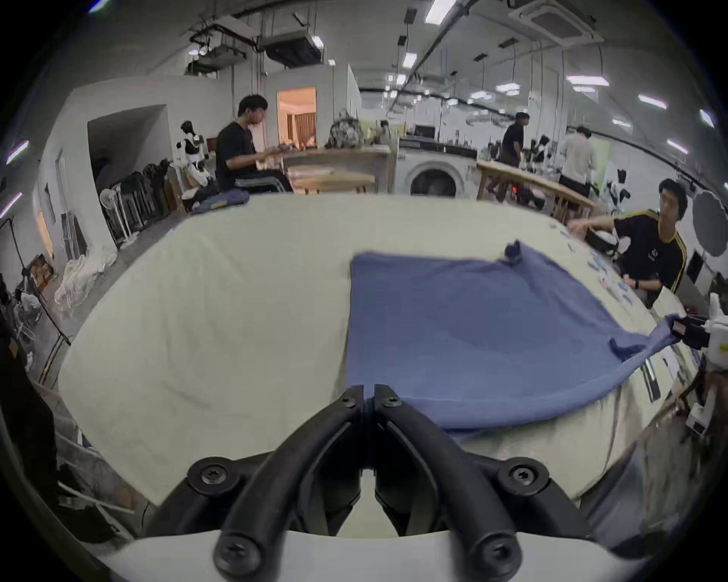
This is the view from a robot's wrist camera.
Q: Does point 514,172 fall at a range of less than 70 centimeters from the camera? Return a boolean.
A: False
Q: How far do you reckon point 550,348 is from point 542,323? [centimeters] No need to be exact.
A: It's about 6 centimeters.
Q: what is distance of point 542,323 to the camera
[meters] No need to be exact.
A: Maybe 0.35 meters.
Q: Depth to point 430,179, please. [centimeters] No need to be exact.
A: Roughly 138 centimeters.
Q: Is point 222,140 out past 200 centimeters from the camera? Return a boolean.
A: False
